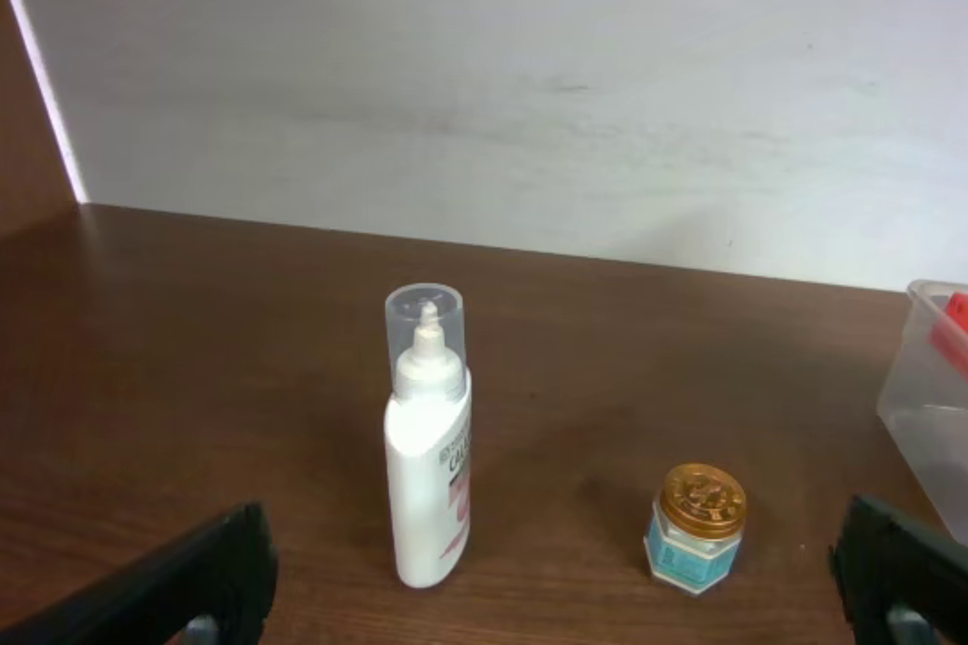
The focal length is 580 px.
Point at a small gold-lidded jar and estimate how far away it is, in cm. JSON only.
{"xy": [692, 538], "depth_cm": 26.3}
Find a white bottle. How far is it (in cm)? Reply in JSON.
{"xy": [429, 404], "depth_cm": 22.6}
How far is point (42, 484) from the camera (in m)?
0.302
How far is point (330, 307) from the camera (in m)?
0.491
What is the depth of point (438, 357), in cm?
22.2
